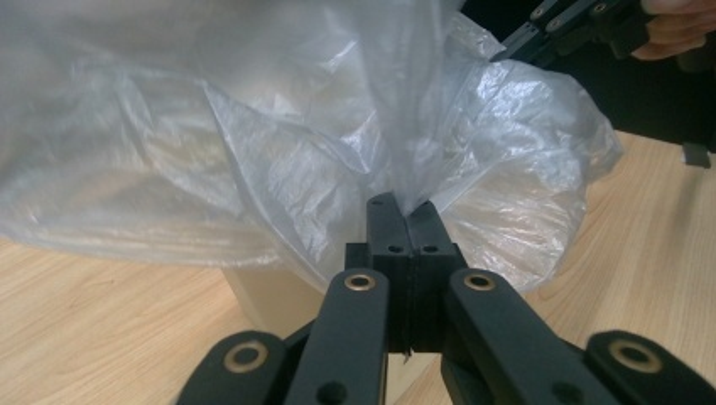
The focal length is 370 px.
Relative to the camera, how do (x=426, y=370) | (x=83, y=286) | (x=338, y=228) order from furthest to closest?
(x=83, y=286)
(x=426, y=370)
(x=338, y=228)

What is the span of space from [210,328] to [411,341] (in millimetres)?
218

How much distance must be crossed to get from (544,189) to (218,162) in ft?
0.413

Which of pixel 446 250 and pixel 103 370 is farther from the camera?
pixel 103 370

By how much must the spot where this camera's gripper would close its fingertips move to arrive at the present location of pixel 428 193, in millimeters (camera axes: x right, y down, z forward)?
(11, -10, -1)

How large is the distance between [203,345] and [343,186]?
0.193 metres

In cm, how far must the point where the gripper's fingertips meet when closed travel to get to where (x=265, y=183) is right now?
4.5

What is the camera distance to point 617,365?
52 millimetres

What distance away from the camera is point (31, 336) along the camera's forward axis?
25.9cm

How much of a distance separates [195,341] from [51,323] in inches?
4.49

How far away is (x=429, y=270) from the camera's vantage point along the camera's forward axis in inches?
3.21

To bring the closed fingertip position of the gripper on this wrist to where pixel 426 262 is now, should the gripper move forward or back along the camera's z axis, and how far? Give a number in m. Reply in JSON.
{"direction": "back", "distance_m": 0.032}

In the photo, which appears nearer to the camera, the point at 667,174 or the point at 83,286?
the point at 83,286

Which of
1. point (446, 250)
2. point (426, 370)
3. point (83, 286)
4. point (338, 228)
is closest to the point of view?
point (446, 250)

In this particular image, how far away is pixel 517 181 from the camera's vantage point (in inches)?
5.67

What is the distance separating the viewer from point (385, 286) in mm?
71

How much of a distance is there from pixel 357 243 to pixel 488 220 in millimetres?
68

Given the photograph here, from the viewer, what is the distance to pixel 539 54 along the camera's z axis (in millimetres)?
229

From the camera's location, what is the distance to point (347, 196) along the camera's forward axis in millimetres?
121

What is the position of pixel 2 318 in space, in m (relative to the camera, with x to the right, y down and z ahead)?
(-0.267, 0.087, 0.273)

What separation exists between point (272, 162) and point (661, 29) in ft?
0.762

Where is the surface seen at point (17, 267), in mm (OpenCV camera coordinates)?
(-292, 56, 311)

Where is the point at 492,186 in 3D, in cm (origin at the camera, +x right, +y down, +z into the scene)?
(5.2, -0.6, 14.3)

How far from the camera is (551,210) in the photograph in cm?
14.5

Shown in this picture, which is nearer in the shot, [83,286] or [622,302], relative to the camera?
[622,302]

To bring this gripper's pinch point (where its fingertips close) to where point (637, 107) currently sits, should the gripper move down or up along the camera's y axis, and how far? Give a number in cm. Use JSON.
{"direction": "up", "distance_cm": 12.2}

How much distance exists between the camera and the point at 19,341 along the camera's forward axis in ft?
0.842
